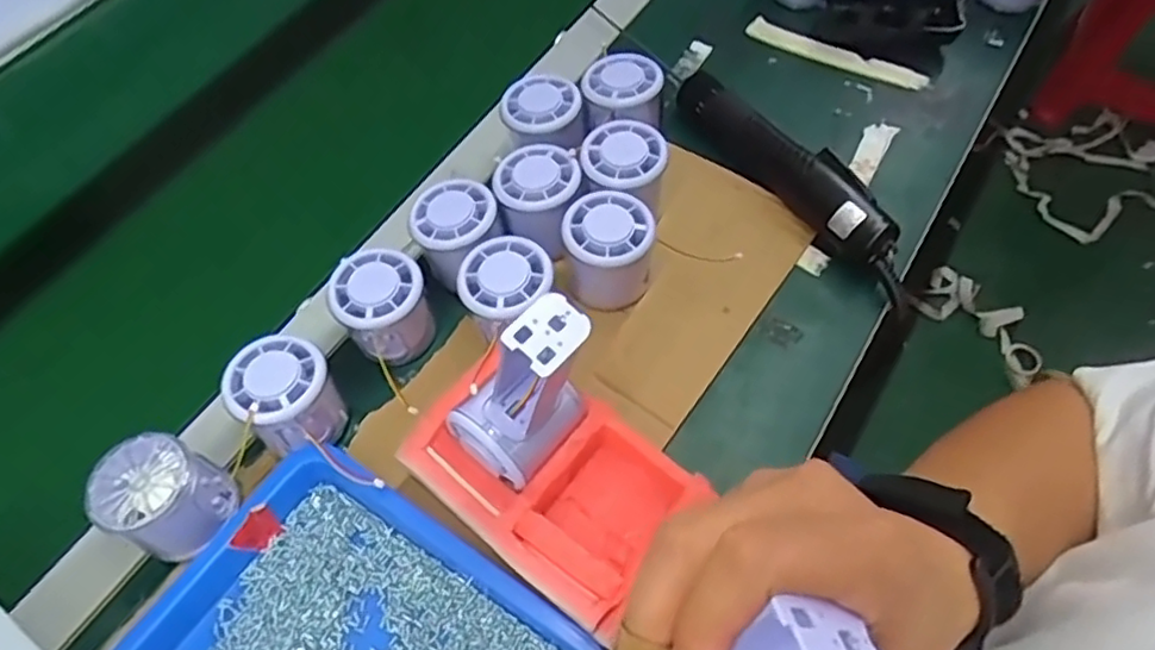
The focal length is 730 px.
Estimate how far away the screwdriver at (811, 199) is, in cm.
51.3
